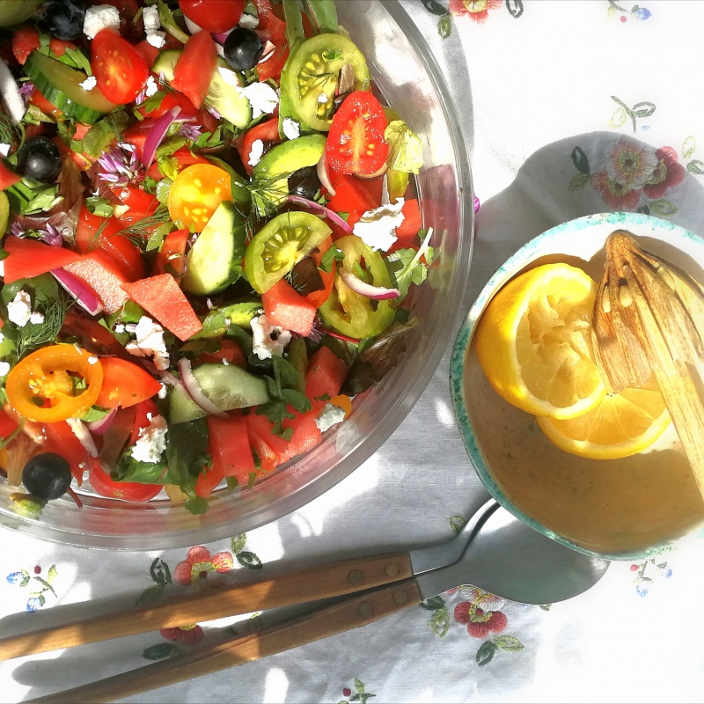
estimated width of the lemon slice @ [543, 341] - 60 mm
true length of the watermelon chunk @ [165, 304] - 31 mm
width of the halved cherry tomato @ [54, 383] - 29 mm
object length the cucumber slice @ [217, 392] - 38 mm
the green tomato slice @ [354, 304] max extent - 40 mm
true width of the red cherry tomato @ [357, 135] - 23 mm
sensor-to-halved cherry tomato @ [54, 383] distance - 327 mm
